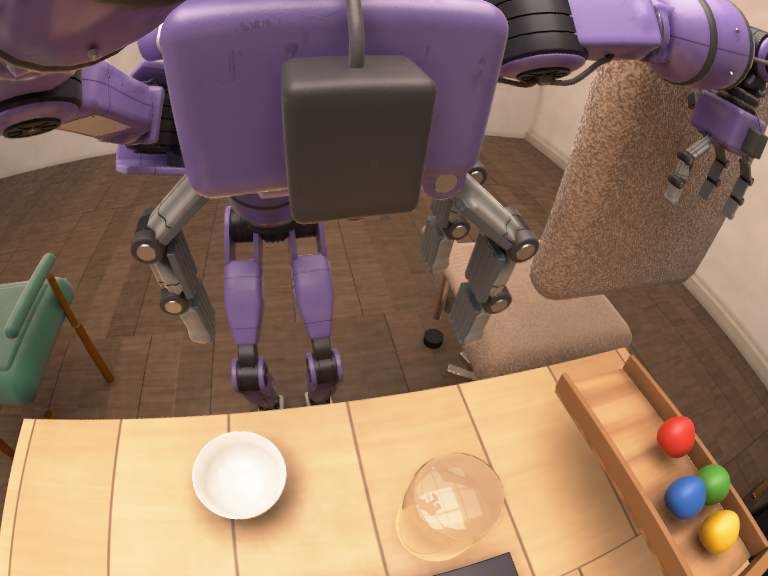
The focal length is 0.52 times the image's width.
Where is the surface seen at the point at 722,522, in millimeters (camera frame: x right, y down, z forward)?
(348, 241, 252)

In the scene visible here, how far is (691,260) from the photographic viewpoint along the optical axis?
2.451 ft

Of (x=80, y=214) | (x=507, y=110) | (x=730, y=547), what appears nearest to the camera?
(x=730, y=547)

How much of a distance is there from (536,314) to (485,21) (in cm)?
106.4

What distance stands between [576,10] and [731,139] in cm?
27.7

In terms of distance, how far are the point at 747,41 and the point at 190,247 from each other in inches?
96.36

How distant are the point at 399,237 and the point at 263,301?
1453mm

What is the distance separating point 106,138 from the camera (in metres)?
0.432

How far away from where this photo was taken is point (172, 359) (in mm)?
1559

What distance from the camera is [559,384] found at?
0.467 meters

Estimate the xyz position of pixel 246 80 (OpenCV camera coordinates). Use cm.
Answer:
(-3.2, -4.8, 8.1)

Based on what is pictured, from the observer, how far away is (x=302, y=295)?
1.020 metres

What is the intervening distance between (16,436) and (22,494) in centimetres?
131.8

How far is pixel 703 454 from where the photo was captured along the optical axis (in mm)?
351

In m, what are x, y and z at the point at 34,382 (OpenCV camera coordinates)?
(-1.006, 0.272, 0.813)

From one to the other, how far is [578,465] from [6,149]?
200.18 inches

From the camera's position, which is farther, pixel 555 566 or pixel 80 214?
pixel 80 214

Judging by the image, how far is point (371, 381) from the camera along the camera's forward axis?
62.97 inches

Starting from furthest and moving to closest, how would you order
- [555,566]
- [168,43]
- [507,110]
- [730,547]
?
[507,110] > [555,566] > [730,547] > [168,43]

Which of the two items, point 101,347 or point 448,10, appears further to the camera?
point 101,347

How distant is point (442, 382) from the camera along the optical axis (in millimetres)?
1625

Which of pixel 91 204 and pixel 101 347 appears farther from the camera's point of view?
pixel 91 204

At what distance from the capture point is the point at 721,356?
1.840 metres
